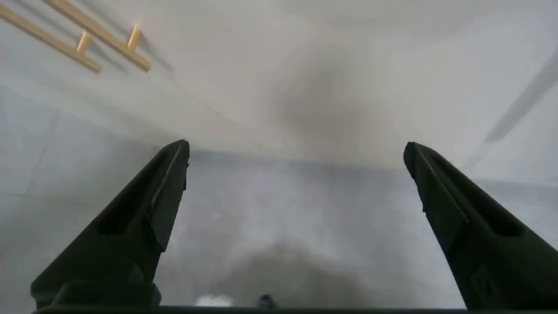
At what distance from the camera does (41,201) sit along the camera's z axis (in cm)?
66.5

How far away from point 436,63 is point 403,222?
0.489 meters

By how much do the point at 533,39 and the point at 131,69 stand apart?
1.545 feet

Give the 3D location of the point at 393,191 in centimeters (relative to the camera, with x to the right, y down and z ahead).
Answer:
(29.1, 8.9, 71.6)

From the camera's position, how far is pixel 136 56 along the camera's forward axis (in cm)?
29.9

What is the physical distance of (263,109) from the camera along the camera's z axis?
1.585ft

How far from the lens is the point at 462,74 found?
0.305 metres

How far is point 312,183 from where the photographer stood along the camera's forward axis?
2.644 feet

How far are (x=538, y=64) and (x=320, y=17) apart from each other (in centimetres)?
21.4

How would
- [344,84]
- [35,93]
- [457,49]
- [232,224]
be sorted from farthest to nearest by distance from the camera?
[232,224]
[35,93]
[344,84]
[457,49]

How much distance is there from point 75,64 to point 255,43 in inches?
12.10

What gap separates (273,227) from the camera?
0.812m

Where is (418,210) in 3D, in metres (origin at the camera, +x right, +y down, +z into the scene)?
(0.336, 0.132, 0.683)

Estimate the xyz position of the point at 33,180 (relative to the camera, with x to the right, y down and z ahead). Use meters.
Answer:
(-0.555, 0.058, 0.647)

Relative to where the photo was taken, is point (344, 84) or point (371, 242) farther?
point (371, 242)

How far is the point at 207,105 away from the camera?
0.502 m

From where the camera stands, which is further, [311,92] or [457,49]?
[311,92]

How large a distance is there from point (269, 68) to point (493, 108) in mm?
286

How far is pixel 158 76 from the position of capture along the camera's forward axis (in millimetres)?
427

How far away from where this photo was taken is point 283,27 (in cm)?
27.9

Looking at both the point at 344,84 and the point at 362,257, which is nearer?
the point at 344,84

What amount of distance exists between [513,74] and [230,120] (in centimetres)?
43.0

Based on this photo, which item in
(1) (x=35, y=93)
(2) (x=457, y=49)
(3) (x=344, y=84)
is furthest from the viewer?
(1) (x=35, y=93)
